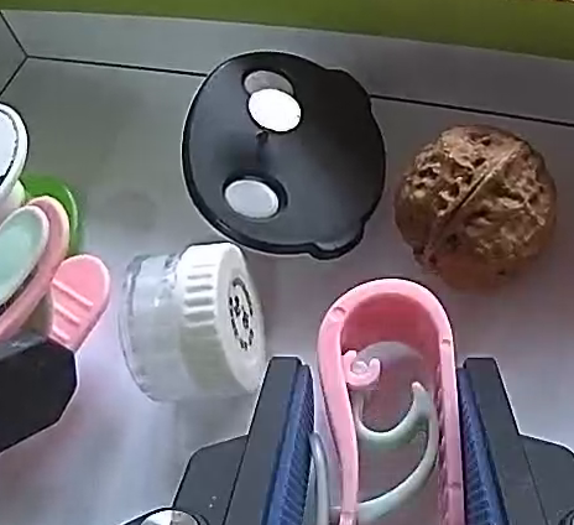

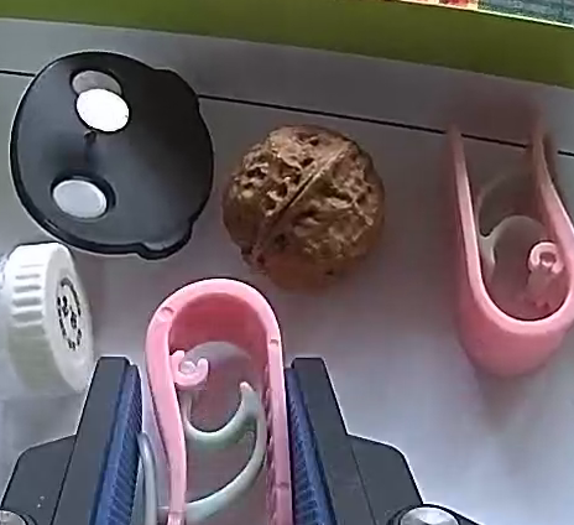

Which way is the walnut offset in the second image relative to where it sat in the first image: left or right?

left

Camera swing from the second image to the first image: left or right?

left

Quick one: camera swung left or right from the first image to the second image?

right

